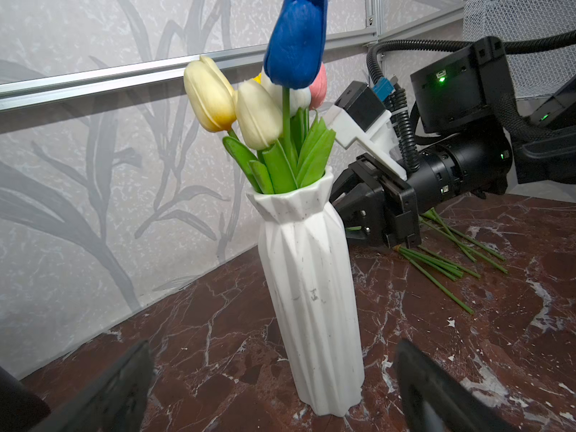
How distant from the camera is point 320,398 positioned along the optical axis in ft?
0.825

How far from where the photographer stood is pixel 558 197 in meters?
0.550

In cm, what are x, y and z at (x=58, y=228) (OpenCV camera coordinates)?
(-40.9, 2.0, 40.5)

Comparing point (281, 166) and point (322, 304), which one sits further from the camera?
point (322, 304)

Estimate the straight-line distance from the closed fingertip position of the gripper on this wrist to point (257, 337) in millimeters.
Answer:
305

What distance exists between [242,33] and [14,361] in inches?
29.14

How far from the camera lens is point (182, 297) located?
0.483m

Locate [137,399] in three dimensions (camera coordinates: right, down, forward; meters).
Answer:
(-0.053, 0.060, 0.081)

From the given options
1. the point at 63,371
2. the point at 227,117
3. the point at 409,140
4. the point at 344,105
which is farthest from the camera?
the point at 63,371

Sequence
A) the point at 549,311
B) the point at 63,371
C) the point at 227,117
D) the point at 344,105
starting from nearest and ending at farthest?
the point at 227,117
the point at 344,105
the point at 549,311
the point at 63,371

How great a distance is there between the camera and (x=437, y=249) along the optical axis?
1.511 ft

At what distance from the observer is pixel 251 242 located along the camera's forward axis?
645 millimetres

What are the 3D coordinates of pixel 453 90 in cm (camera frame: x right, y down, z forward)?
(14.6, -10.4, 22.3)

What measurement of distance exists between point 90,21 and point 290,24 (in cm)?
46.0

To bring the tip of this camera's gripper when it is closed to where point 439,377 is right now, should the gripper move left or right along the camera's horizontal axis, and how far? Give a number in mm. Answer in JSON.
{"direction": "right", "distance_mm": 51}

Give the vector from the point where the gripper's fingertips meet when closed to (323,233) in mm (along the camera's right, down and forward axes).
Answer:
(34, -38, 97)

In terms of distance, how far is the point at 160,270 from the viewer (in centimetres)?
52.4

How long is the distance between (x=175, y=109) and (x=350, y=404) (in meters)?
0.531

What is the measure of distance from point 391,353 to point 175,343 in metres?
0.325

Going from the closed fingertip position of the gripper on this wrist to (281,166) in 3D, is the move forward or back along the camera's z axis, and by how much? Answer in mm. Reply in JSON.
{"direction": "forward", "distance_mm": 78}

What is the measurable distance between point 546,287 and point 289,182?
1.340ft

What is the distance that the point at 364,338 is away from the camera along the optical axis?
1.104 ft

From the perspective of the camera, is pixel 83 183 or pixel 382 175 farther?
pixel 83 183

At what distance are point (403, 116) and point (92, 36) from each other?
19.48 inches

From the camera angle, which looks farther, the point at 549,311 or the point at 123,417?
the point at 549,311

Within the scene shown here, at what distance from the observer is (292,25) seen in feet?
0.397

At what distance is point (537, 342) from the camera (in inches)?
11.61
